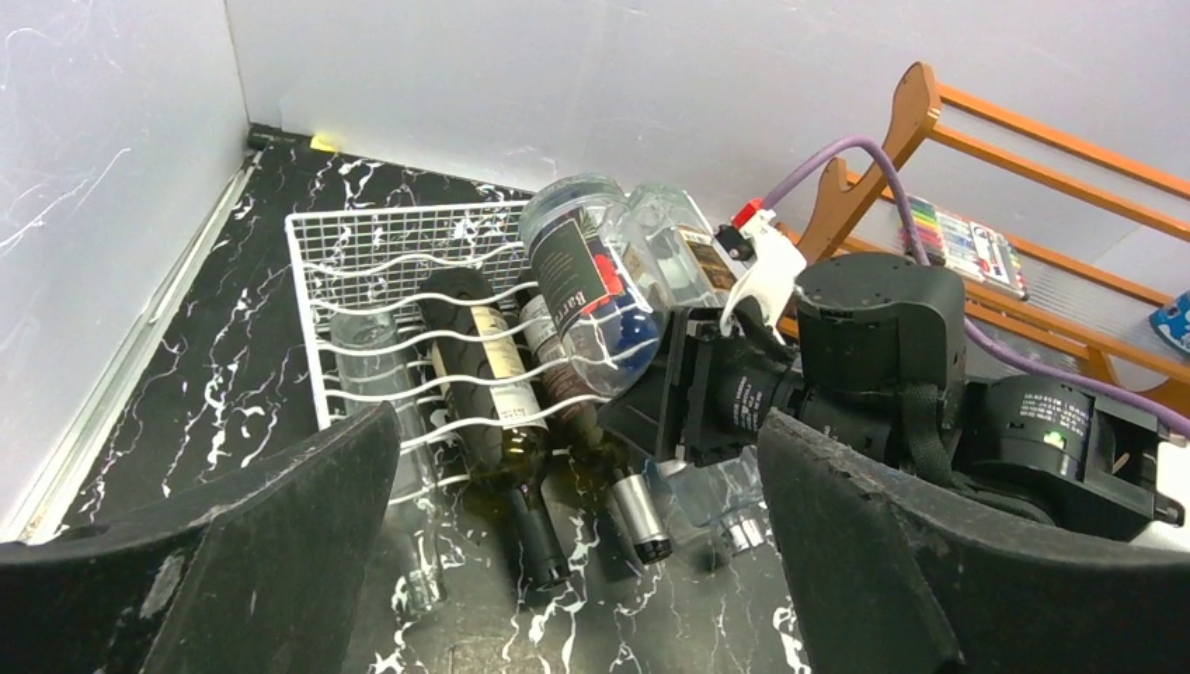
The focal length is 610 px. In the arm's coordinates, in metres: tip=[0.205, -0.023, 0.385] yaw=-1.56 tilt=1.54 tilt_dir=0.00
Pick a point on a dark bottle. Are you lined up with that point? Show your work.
Dark bottle: pixel (505, 452)
Where the gripper would land if lowered straight down: below the image
Gap right in the image ≈ 0.023 m
Gap up in the image ≈ 0.148 m
Image right, in the arm's axes = (cos(yaw), sin(yaw)) = (cos(-1.56), sin(-1.56)) = (0.011, -1.000)
Image up, in the arm's axes = (-sin(yaw), cos(yaw)) = (1.000, 0.011)
Move = gap right × image right + gap up × image up = 0.023 × (0.011, -1.000) + 0.148 × (1.000, 0.011) = (0.148, -0.021) m
New position = tip + move = (0.205, -0.023) + (0.148, -0.021) = (0.353, -0.044) m
Length of the move = √(0.148² + (-0.021)²) = 0.149 m
Lined up (within 0.02 m)? 0.149 ≥ 0.02, so no
